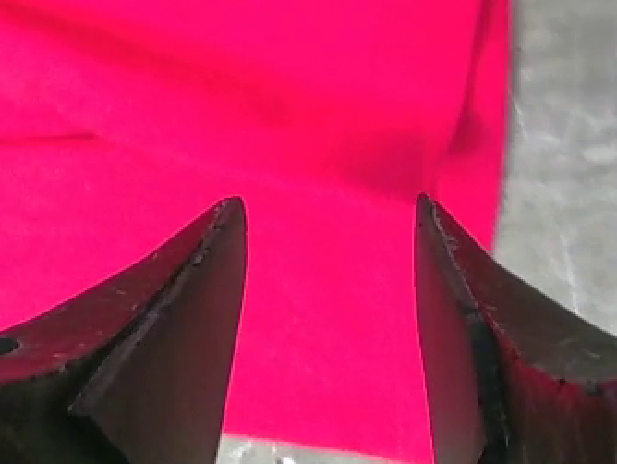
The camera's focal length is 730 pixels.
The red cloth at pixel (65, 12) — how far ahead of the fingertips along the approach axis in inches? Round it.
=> Approximately 3 inches
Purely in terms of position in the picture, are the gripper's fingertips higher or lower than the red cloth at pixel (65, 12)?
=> Lower
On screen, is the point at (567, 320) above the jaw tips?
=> No
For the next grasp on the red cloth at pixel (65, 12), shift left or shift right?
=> Left
